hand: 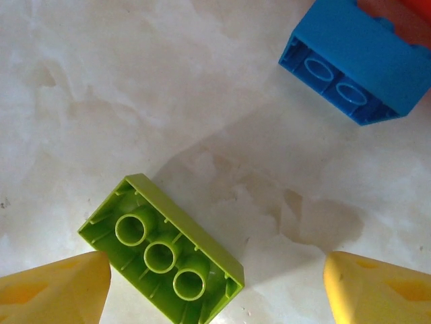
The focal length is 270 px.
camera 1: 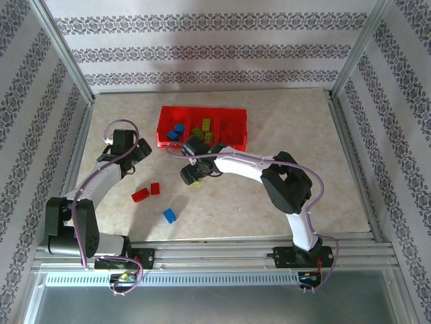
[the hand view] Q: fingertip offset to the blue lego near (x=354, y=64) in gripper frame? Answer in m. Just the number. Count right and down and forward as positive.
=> [0.046, -0.064, 0.025]
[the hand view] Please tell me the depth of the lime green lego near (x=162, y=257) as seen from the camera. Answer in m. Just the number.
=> 0.111
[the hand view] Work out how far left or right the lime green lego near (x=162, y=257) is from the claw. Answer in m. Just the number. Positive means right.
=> -0.023
